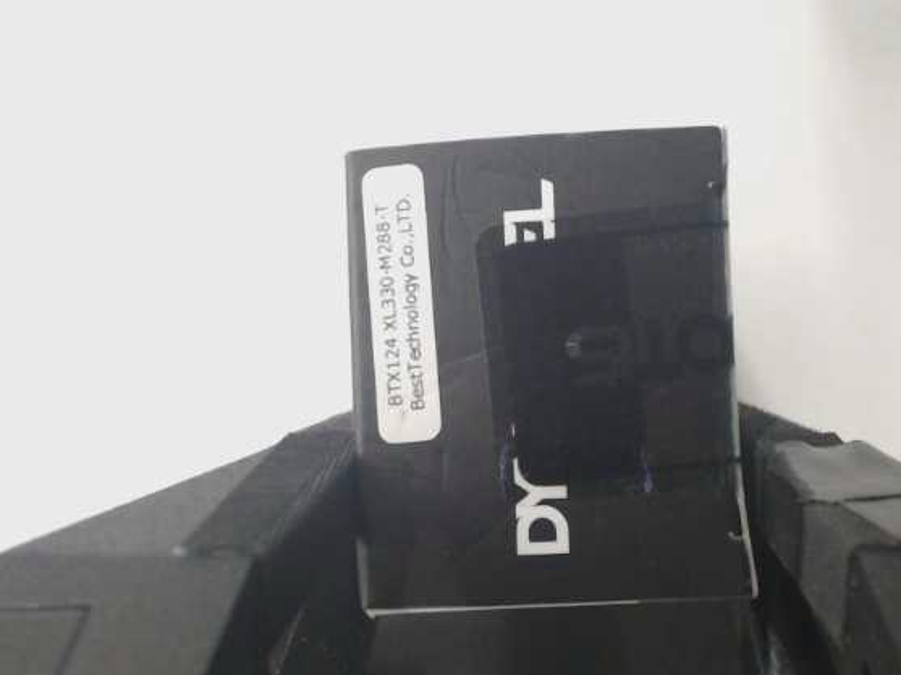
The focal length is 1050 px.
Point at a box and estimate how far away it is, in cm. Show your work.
Pixel: (541, 279)
Opposite edges: (536, 137), (558, 604)
Size in the image = sqrt((558 - 536)^2 + (604 - 137)^2) = 468 px
Physical size ≈ 5.3 cm
Depth = focal length * physical size / size in the image = 1050 * 5.3 / 468 = 11.9 cm
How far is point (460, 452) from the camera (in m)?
0.122
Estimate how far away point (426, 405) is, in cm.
12.3
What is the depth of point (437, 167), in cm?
12.2
